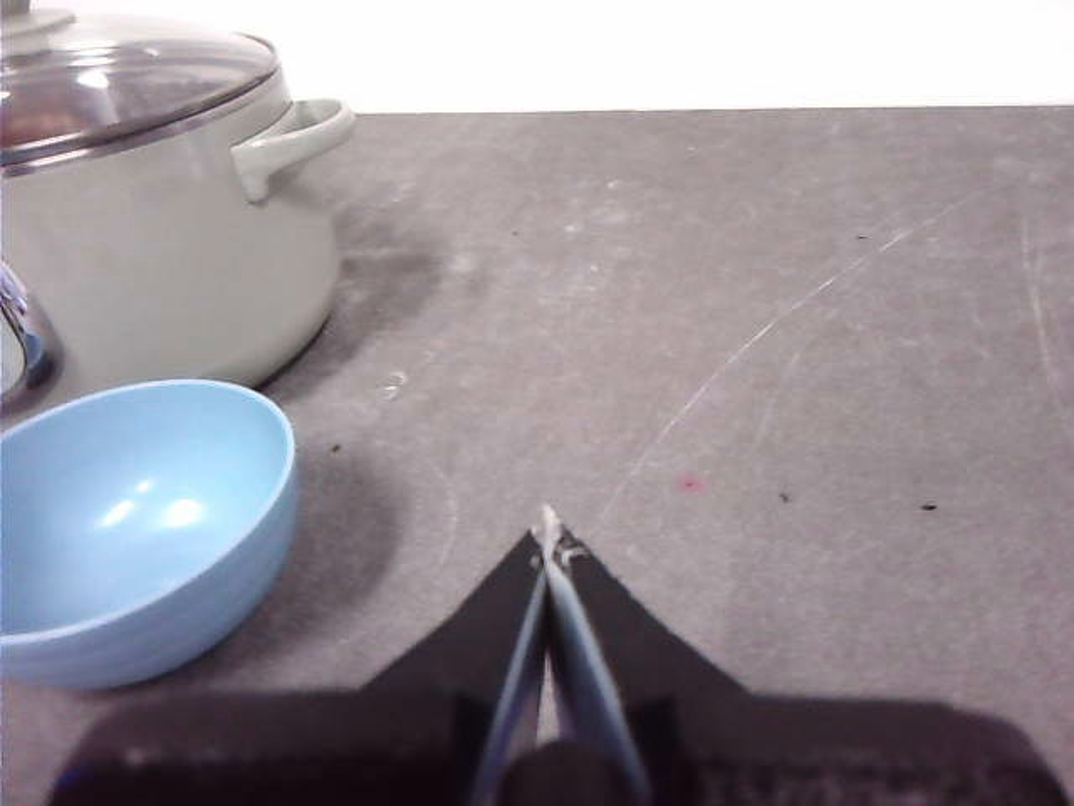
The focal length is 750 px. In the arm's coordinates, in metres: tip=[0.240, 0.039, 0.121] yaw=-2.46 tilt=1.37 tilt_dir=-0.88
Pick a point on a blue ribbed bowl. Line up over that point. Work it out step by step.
Blue ribbed bowl: pixel (133, 529)
Going straight down, the gripper lands: below the image
Offset right in the image ~ -0.163 m
Offset up in the image ~ 0.120 m
Image right, in the arm's axes = (cos(yaw), sin(yaw)) = (cos(-2.46), sin(-2.46)) = (-0.777, -0.630)
Image up, in the arm's axes = (-sin(yaw), cos(yaw)) = (0.630, -0.777)
Move = offset right * image right + offset up * image up = -0.163 * (-0.777, -0.630) + 0.120 * (0.630, -0.777) = (0.202, 0.009) m
Target = tip + move = (0.240, 0.039) + (0.202, 0.009) = (0.442, 0.048) m
Length of the move = sqrt(0.202**2 + 0.009**2) = 0.202 m
Lined up before moving (within 0.02 m)? 0.202 >= 0.02, so no
